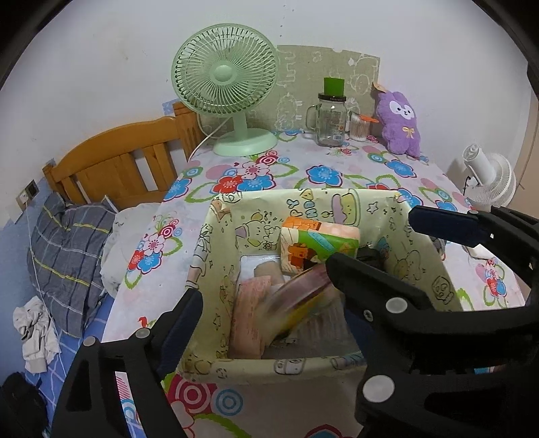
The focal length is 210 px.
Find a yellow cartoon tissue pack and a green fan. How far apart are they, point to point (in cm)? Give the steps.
Yellow cartoon tissue pack: pixel (307, 242), depth ≈ 17.9 cm
Green fan: pixel (225, 67), depth ≈ 27.6 cm
Offset across the image ≈ 33.0 cm
Depth offset = 27.6 − 17.9 = 9.7 cm
Distance = √(offset across the image² + depth offset²) = √(33.0² + 9.7²) = 34.4 cm
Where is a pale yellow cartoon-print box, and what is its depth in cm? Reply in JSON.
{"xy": [242, 224], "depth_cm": 20.9}
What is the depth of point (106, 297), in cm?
52.7
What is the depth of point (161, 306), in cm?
21.2
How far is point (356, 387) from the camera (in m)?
0.143
